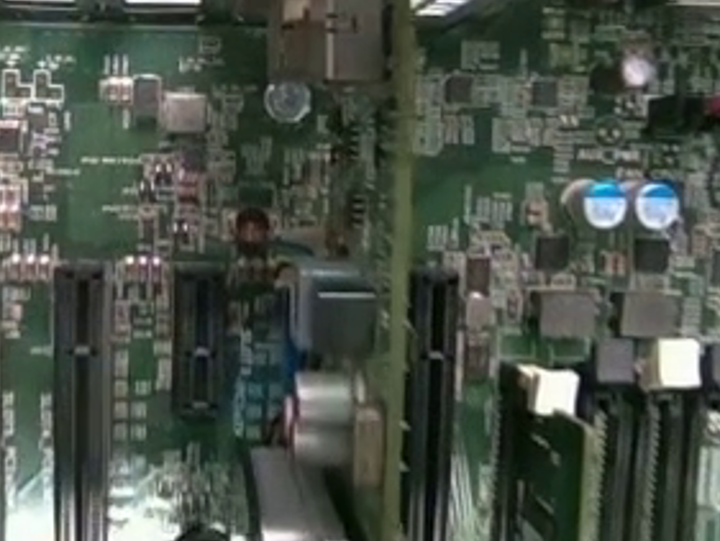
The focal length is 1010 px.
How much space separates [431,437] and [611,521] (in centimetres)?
4.0

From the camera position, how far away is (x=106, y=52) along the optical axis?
0.569ft

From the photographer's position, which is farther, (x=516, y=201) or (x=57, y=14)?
(x=516, y=201)

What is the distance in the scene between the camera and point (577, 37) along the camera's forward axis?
0.188 meters

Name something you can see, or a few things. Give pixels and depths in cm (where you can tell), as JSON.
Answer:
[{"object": "gpu", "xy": [319, 478]}, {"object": "motherboard", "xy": [108, 180], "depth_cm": 17.6}]

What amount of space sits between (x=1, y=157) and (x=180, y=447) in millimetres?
61

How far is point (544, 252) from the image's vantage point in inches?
7.49

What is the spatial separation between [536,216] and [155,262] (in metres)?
0.070

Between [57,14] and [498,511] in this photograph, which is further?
[498,511]

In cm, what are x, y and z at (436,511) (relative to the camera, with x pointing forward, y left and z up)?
(18.5, -1.3, -4.3)

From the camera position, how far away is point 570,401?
173 mm

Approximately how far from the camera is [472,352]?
189 mm

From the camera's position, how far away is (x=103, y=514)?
180mm

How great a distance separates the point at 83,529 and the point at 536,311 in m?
0.092

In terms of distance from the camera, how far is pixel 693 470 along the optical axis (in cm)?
19.6

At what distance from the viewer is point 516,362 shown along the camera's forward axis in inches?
7.53

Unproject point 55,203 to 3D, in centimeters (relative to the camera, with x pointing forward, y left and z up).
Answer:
(17.5, 5.4, 1.2)
